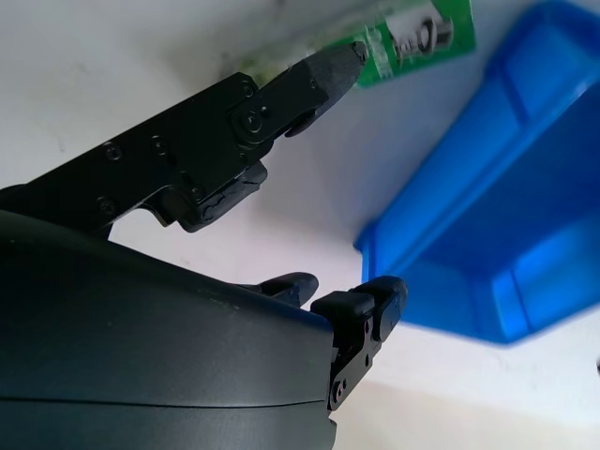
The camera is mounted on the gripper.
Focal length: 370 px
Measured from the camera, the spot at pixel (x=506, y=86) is 20.0 centimetres away.
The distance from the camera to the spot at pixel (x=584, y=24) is 18.2 centimetres.
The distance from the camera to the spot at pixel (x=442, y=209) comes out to 22.7 centimetres.
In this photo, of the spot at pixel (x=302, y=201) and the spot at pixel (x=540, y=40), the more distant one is the spot at pixel (x=302, y=201).
